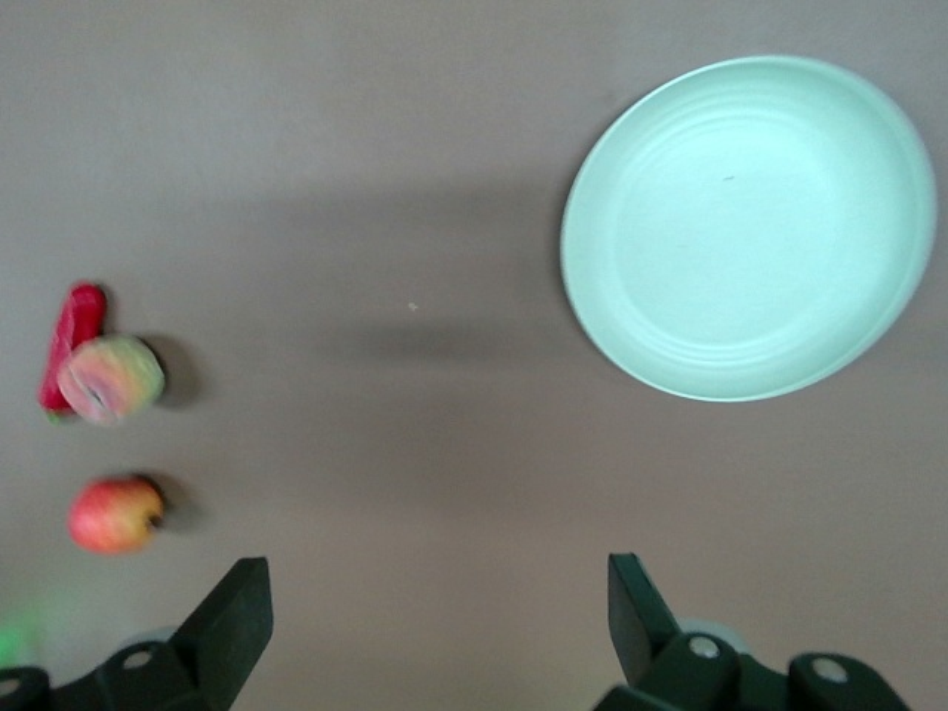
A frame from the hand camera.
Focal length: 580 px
What translation, sideways and vertical only, points the jaws at the green plate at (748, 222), in centimeters? Right: 19.7 centimetres; up: 12.5 centimetres
how far do the fingers have to go forward to get to the green plate
Give it in centimeters. 23.7 centimetres
